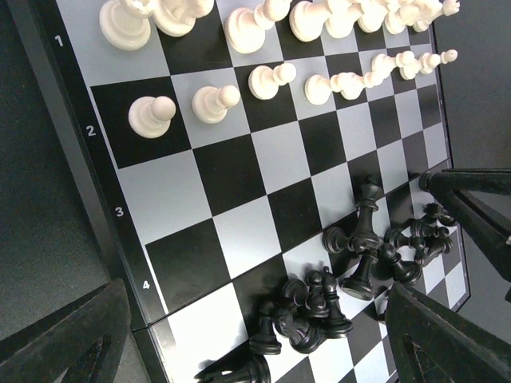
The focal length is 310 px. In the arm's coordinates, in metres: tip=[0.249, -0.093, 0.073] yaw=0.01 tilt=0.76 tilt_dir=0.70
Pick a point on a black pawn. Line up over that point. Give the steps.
Black pawn: at (265, 343)
Where the gripper would land: (191, 269)
Offset right in the image ~ 0.032 m
Offset up in the image ~ -0.036 m
Image right, in the arm's axes = (cos(yaw), sin(yaw)) = (cos(0.01), sin(0.01)) = (1.000, 0.010)
Image up, in the arm's axes = (-sin(yaw), cos(yaw)) = (-0.010, 1.000)
Move = offset right * image right + offset up * image up = 0.032 * (1.000, 0.010) + (-0.036) * (-0.010, 1.000) = (0.032, -0.036) m
Target = tip + move = (0.249, -0.093) + (0.032, -0.036) = (0.281, -0.129) m
Length of the move = sqrt(0.032**2 + (-0.036)**2) = 0.048 m
Lined up before moving (within 0.02 m)? 0.048 >= 0.02, so no
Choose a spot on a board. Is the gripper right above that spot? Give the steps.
Board: at (206, 213)
Where the gripper would land: (191, 269)
Offset right in the image ~ 0.006 m
Offset up in the image ~ 0.025 m
Image right, in the arm's axes = (cos(yaw), sin(yaw)) = (cos(0.01), sin(0.01)) = (1.000, 0.010)
Image up, in the arm's axes = (-sin(yaw), cos(yaw)) = (-0.010, 1.000)
Move = offset right * image right + offset up * image up = 0.006 * (1.000, 0.010) + 0.025 * (-0.010, 1.000) = (0.006, 0.025) m
Target = tip + move = (0.249, -0.093) + (0.006, 0.025) = (0.255, -0.068) m
Length of the move = sqrt(0.006**2 + 0.025**2) = 0.026 m
Lined up (within 0.02 m)? 0.026 >= 0.02, so no
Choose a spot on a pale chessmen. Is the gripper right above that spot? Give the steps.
Pale chessmen: at (174, 16)
Where the gripper would land: (191, 269)
Offset right in the image ~ -0.013 m
Offset up in the image ~ 0.102 m
Image right, in the arm's axes = (cos(yaw), sin(yaw)) = (cos(0.01), sin(0.01)) = (1.000, 0.010)
Image up, in the arm's axes = (-sin(yaw), cos(yaw)) = (-0.010, 1.000)
Move = offset right * image right + offset up * image up = -0.013 * (1.000, 0.010) + 0.102 * (-0.010, 1.000) = (-0.014, 0.102) m
Target = tip + move = (0.249, -0.093) + (-0.014, 0.102) = (0.235, 0.009) m
Length of the move = sqrt((-0.014)**2 + 0.102**2) = 0.103 m
Lined up (within 0.02 m)? 0.103 >= 0.02, so no
